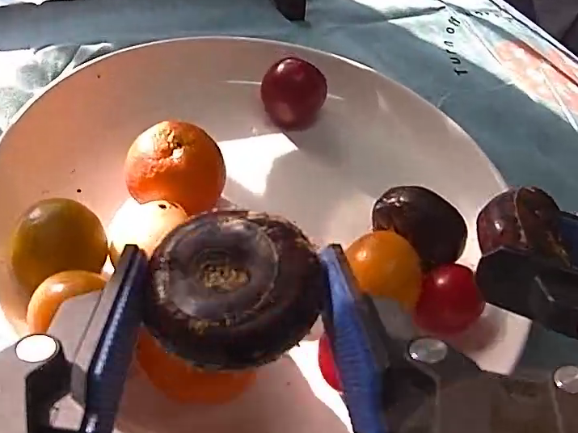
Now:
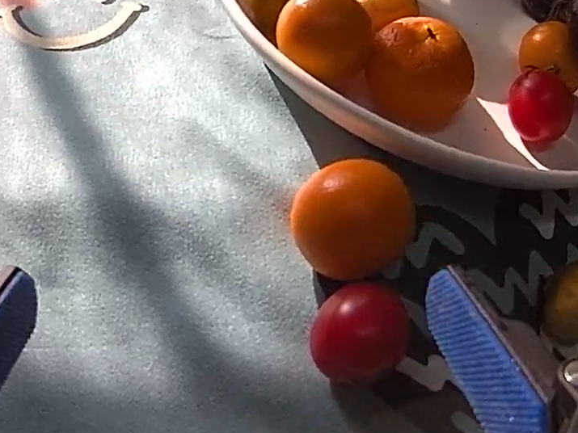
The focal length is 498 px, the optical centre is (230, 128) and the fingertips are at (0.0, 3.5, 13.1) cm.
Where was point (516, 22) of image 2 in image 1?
[346, 204]
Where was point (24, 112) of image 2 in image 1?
out of view
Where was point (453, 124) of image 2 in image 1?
[250, 387]
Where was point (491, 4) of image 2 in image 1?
[316, 185]
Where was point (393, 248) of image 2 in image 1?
out of view
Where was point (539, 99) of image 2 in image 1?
[344, 364]
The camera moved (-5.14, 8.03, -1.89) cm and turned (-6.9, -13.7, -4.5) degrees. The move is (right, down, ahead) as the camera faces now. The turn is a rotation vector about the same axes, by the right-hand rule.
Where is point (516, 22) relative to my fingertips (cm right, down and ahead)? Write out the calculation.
In image 1: (346, 204)
Lens distortion: too large to triangulate
Estimated depth ≈ 25.4 cm
Right of the camera ≈ 16.8 cm
Down from the camera ≈ -6.3 cm
From the fingertips = (right, down, depth) − fingertips = (16.8, -6.3, 25.4) − (0.0, 3.5, 13.1) = (16.8, -9.8, 12.3) cm
Between the fingers? no
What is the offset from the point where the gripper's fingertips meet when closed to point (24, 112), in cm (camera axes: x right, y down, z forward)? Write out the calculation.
In image 1: out of view, so can't triangulate
Estimated depth ≈ 19.9 cm
Right of the camera ≈ -8.8 cm
Down from the camera ≈ -0.7 cm
From the fingertips = (right, down, depth) − fingertips = (-8.8, -0.7, 19.9) − (0.0, 3.5, 13.1) = (-8.8, -4.2, 6.8) cm
Between the fingers? no
